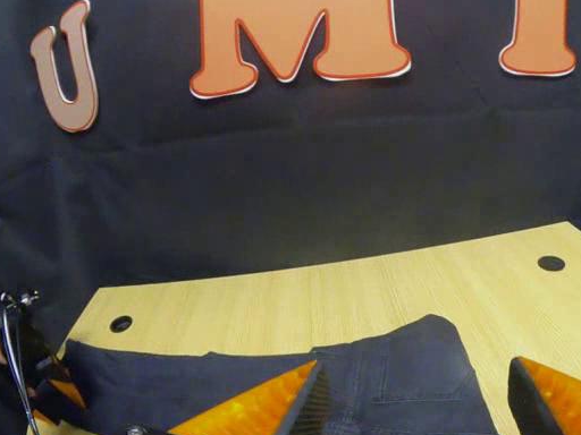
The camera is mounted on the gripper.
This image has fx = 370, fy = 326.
The offset in depth of point column 477, row 324 relative to the back pocket at column 407, row 375 is 69 millimetres.
